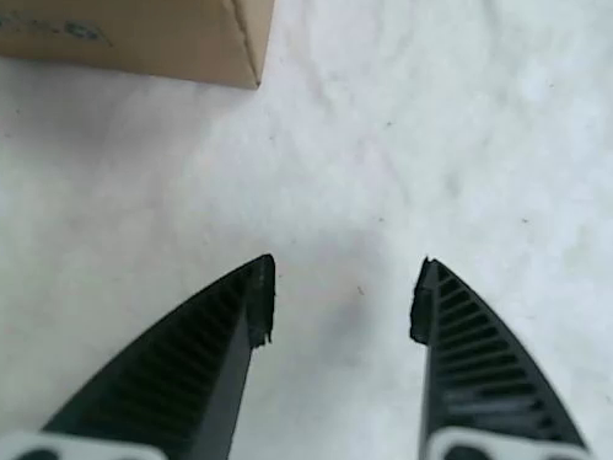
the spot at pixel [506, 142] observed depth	15.5 centimetres.
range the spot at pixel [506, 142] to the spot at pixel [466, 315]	6.6 centimetres.
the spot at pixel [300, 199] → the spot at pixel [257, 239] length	1.6 centimetres.
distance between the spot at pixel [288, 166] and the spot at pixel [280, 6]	4.8 centimetres.
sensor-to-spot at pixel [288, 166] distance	15.7 centimetres.
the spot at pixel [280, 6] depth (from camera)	16.2 centimetres.
